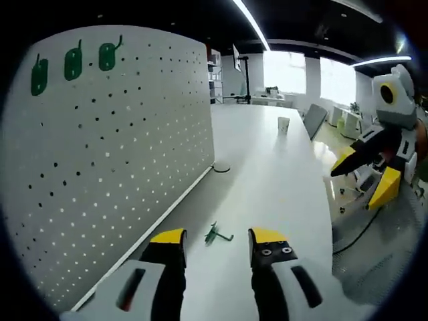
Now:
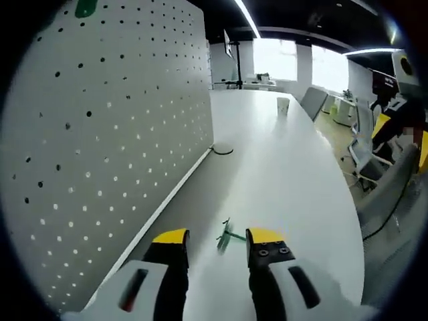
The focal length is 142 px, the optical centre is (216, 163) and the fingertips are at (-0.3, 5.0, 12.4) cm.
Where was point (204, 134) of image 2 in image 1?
[206, 155]
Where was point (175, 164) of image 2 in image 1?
[181, 180]
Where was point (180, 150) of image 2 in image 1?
[185, 169]
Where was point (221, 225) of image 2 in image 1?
[212, 231]
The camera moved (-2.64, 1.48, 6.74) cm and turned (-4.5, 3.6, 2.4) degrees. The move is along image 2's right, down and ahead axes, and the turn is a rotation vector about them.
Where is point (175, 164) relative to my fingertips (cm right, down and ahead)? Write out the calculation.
In image 1: (181, 180)
Lens distortion: small
Corrected for the turn = (181, 180) rotated by (4.5, -3.6, -2.4) degrees = (172, 171)
Parallax in y = 171 - 164 = 7 px, too small to triangulate
Depth: about 23.7 cm
Right of the camera: about -7.0 cm
Down from the camera: about 0.3 cm
Offset = (right, down, depth) - fingertips = (-7.0, 0.3, 23.7) - (-0.3, 5.0, 12.4) = (-6.7, -4.7, 11.3) cm
Would closing now pinch that exact spot? no
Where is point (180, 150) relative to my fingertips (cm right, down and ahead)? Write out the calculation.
In image 1: (185, 169)
Lens distortion: small
Corrected for the turn = (185, 169) rotated by (4.5, -3.6, -2.4) degrees = (176, 159)
Parallax in y = 159 - 150 = 9 px, too small to triangulate
Depth: about 24.2 cm
Right of the camera: about -6.3 cm
Down from the camera: about -2.2 cm
Offset = (right, down, depth) - fingertips = (-6.3, -2.2, 24.2) - (-0.3, 5.0, 12.4) = (-6.0, -7.2, 11.8) cm
Would closing now pinch that exact spot? no
